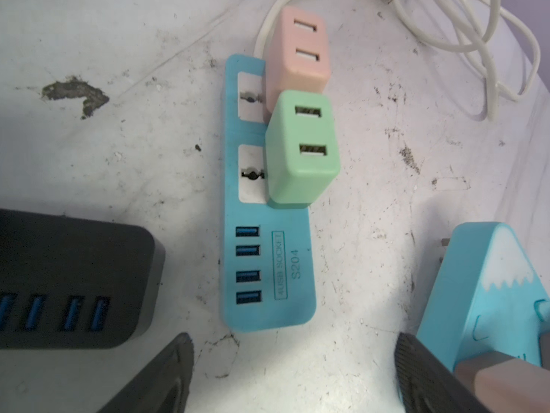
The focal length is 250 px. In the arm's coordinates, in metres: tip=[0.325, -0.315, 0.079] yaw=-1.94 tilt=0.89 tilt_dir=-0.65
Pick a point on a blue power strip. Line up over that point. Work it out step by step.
Blue power strip: pixel (268, 296)
Spot straight below the gripper: (262, 336)
Offset right in the image ≈ -0.004 m
Offset up in the image ≈ 0.020 m
Image right, in the arm's axes = (cos(yaw), sin(yaw)) = (cos(-1.94), sin(-1.94)) = (-0.361, -0.933)
Image up, in the arm's axes = (-sin(yaw), cos(yaw)) = (0.933, -0.361)
Move = offset right · image right + offset up · image up = -0.004 · (-0.361, -0.933) + 0.020 · (0.933, -0.361) = (0.020, -0.003) m
Target = tip + move = (0.325, -0.315) + (0.020, -0.003) = (0.345, -0.318) m
Distance to move = √(0.020² + (-0.003)²) = 0.02022 m
Lined up already (within 0.02 m)? 0.02022 ≥ 0.02, so no
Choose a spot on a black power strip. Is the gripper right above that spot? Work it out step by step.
Black power strip: pixel (60, 284)
Spot straight below the gripper: (262, 336)
Offset right in the image ≈ -0.092 m
Offset up in the image ≈ 0.024 m
Image right, in the arm's axes = (cos(yaw), sin(yaw)) = (cos(-1.94), sin(-1.94)) = (-0.361, -0.933)
Image up, in the arm's axes = (-sin(yaw), cos(yaw)) = (0.933, -0.361)
Move = offset right · image right + offset up · image up = -0.092 · (-0.361, -0.933) + 0.024 · (0.933, -0.361) = (0.056, 0.077) m
Target = tip + move = (0.325, -0.315) + (0.056, 0.077) = (0.381, -0.238) m
Distance to move = √(0.056² + 0.077²) = 0.095 m
Lined up (within 0.02 m)? 0.095 ≥ 0.02, so no
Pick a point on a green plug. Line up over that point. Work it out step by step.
Green plug: pixel (302, 165)
Spot straight below the gripper: (262, 336)
Offset right in the image ≈ -0.003 m
Offset up in the image ≈ 0.065 m
Image right, in the arm's axes = (cos(yaw), sin(yaw)) = (cos(-1.94), sin(-1.94)) = (-0.361, -0.933)
Image up, in the arm's axes = (-sin(yaw), cos(yaw)) = (0.933, -0.361)
Move = offset right · image right + offset up · image up = -0.003 · (-0.361, -0.933) + 0.065 · (0.933, -0.361) = (0.062, -0.021) m
Target = tip + move = (0.325, -0.315) + (0.062, -0.021) = (0.387, -0.336) m
Distance to move = √(0.062² + (-0.021)²) = 0.065 m
Lined up already (within 0.02 m)? 0.065 ≥ 0.02, so no
